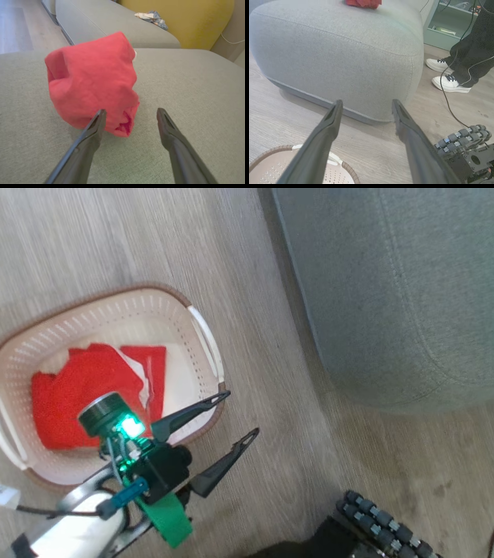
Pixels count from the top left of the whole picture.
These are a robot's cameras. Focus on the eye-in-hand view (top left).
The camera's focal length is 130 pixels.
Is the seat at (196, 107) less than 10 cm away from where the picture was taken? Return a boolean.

False

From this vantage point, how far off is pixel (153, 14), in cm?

Approximately 86.7 cm.

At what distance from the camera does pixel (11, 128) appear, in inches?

Approximately 6.8 in.

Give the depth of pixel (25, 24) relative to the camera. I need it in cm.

Approximately 131.8 cm.

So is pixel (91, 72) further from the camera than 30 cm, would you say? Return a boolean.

False

